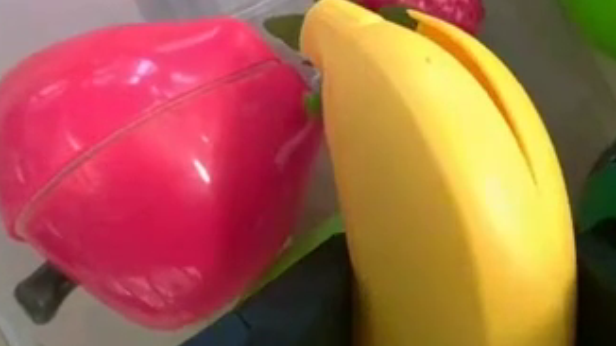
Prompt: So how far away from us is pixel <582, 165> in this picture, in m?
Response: about 0.142 metres

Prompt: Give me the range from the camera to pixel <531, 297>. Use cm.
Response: about 7.6 centimetres

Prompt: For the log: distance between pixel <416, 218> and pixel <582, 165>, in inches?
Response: about 3.2 inches

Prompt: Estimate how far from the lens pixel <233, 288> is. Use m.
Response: about 0.107 metres

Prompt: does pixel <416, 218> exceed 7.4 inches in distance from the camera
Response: nope

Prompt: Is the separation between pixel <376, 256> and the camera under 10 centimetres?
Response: yep

